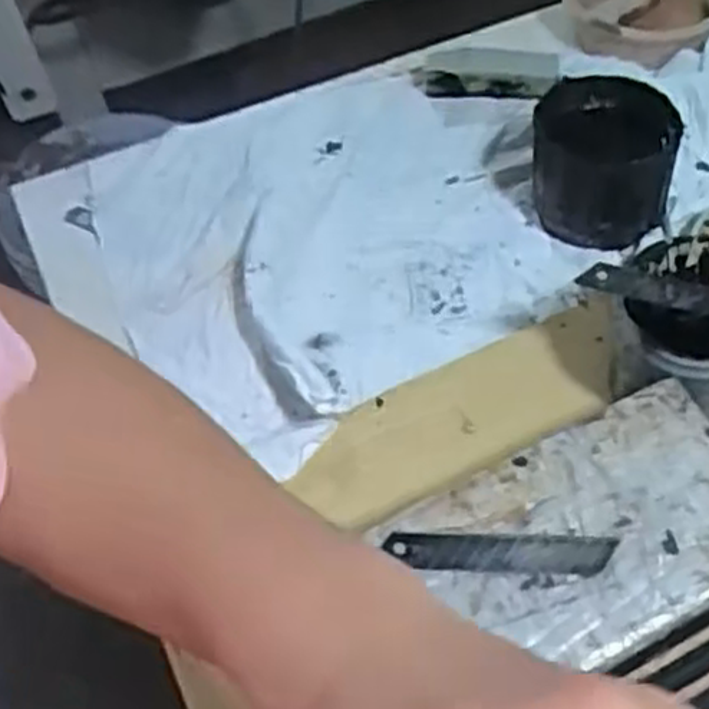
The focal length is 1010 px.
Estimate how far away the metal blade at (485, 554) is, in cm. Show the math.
Edges: (382, 549), (611, 556)
Physical size ~ 9.7 cm
Apparent size = sqrt((611 - 382)**2 + (556 - 549)**2) = 229 px
Distance from the camera = focal length * physical size / apparent size = 1010 * 9.7 / 229 = 42.8 cm
